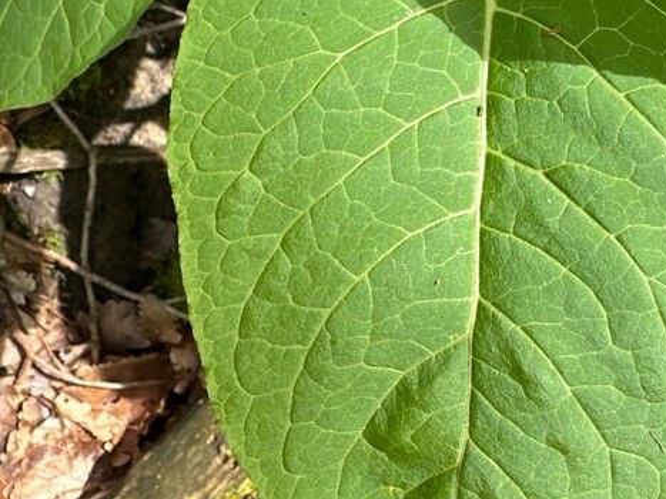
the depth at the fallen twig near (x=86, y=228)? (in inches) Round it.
Maybe 19 in.

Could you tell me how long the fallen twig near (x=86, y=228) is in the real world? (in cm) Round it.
About 8 cm.

